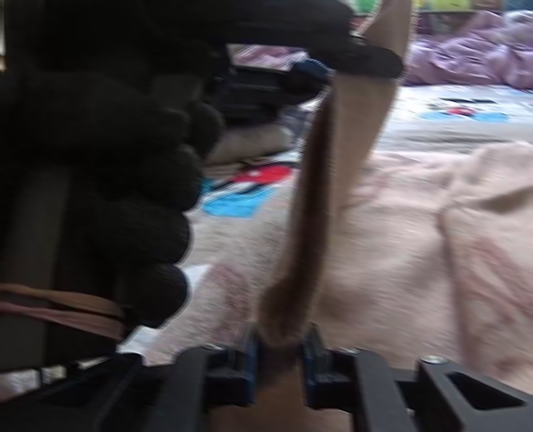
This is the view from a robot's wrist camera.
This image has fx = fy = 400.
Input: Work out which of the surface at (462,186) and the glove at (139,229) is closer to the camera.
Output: The glove at (139,229).
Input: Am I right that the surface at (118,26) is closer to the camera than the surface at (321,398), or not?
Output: No.
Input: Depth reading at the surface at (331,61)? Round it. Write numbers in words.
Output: Seventeen centimetres.
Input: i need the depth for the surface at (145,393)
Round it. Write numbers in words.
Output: Eight centimetres.
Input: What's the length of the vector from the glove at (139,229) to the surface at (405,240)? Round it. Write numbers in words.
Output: Twenty-two centimetres.
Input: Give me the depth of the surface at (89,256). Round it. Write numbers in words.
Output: Eleven centimetres.
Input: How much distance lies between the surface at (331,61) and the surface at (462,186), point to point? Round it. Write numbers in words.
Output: Twenty-four centimetres.
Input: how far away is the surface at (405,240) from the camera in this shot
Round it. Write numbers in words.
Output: Twenty-nine centimetres.
